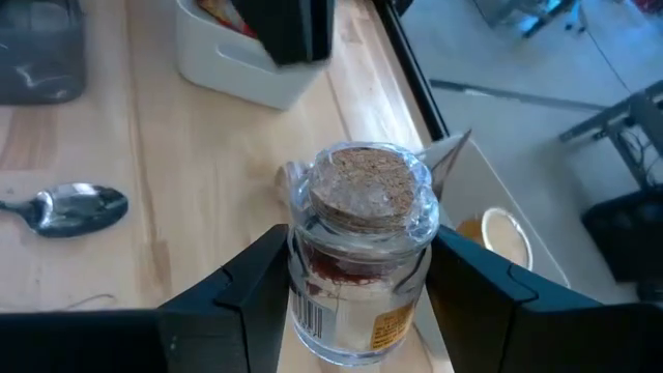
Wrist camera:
### How far away does the dark-handled metal spoon sit from the point where this was shot?
22 centimeters

### Planning a pinch grasp: is the cork stopper narrower than the 5.6 centimeters finger gap?
yes

